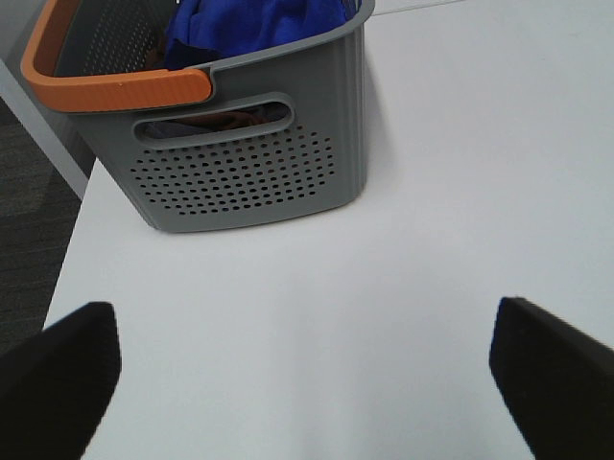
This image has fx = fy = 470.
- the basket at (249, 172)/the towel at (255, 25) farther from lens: towel
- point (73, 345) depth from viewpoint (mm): 98
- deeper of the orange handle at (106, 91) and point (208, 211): point (208, 211)
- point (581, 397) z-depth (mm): 88
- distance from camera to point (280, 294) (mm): 416
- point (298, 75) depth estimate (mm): 331
